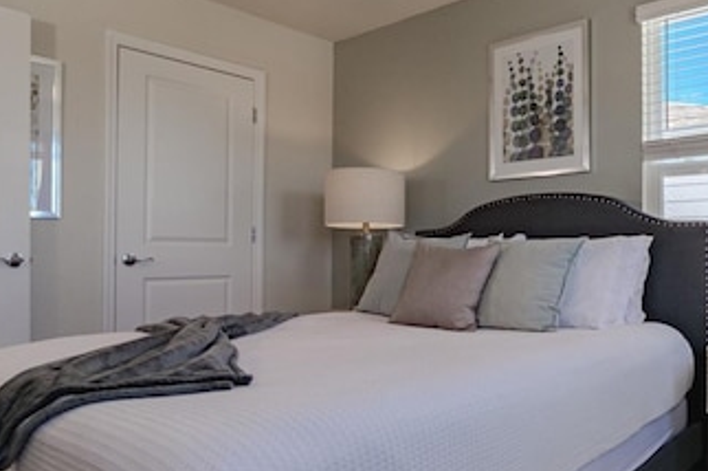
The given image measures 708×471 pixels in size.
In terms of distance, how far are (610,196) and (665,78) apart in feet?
2.00

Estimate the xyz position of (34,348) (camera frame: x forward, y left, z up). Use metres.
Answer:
(1.98, 0.91, -0.34)

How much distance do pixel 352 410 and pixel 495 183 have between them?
253 centimetres

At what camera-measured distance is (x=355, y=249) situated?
3882 mm

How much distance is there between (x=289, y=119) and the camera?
4.39 metres

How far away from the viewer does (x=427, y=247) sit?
2870 millimetres

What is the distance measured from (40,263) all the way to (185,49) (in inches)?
57.1

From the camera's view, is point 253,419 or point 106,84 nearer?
point 253,419

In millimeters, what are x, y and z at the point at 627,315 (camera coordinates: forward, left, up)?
(2372, -1139, -333)

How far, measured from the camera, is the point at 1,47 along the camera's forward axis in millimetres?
3173

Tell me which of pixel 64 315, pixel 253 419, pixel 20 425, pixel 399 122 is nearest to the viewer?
pixel 253 419

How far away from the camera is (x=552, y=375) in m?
1.56

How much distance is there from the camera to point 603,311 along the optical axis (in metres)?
2.28

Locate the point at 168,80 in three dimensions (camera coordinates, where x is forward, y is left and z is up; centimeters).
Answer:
(385, 102, 87)

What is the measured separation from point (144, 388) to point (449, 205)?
262 centimetres

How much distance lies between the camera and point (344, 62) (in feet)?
14.9

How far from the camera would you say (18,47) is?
3.22 metres

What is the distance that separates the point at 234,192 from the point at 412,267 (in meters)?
1.62

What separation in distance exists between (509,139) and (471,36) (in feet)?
2.31

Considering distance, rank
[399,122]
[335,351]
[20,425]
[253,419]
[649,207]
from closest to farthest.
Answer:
[253,419] → [20,425] → [335,351] → [649,207] → [399,122]

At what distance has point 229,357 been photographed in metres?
1.64

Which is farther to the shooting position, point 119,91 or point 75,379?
point 119,91
